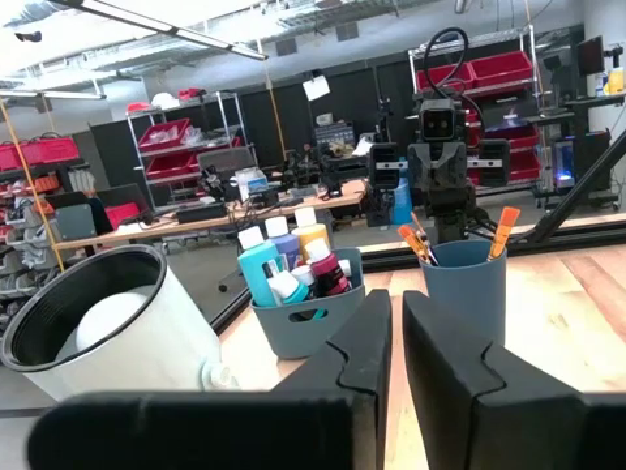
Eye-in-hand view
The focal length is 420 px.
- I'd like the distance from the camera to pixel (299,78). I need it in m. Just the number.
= 4.84
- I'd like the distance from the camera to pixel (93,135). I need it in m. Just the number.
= 5.33
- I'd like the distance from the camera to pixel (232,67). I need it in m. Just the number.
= 5.05
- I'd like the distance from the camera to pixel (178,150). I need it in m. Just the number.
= 4.98
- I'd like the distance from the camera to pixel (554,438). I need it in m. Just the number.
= 0.04
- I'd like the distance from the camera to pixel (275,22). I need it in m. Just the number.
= 4.86
